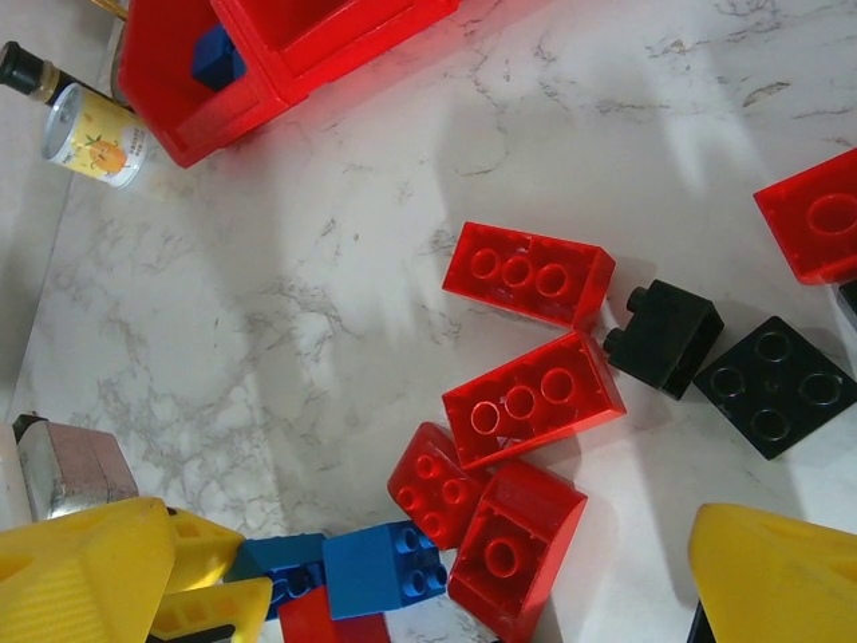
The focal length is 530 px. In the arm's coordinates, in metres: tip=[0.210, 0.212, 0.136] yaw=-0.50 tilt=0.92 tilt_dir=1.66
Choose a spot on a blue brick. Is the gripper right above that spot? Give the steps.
Blue brick: pixel (384, 568)
Going straight down, the gripper lands at: (634, 508)
Offset right in the picture ≈ -0.090 m
Offset up in the picture ≈ -0.024 m
Picture right, in the arm's axes = (cos(yaw), sin(yaw)) = (cos(-0.50), sin(-0.50)) = (0.878, -0.479)
Picture up, in the arm's axes = (-sin(yaw), cos(yaw)) = (0.479, 0.878)
Move = offset right × picture right + offset up × picture up = -0.090 × (0.878, -0.479) + (-0.024) × (0.479, 0.878) = (-0.091, 0.022) m
Target = tip + move = (0.210, 0.212) + (-0.091, 0.022) = (0.119, 0.234) m
Length of the move = √((-0.091)² + 0.022²) = 0.094 m
Lined up (within 0.02 m)? 0.094 ≥ 0.02, so no
